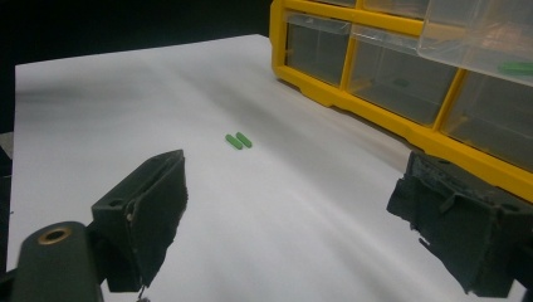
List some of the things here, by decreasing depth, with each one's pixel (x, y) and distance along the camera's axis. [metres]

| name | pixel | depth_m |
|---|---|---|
| yellow drawer organizer | [362, 62] | 0.316 |
| green capsule | [509, 68] | 0.137 |

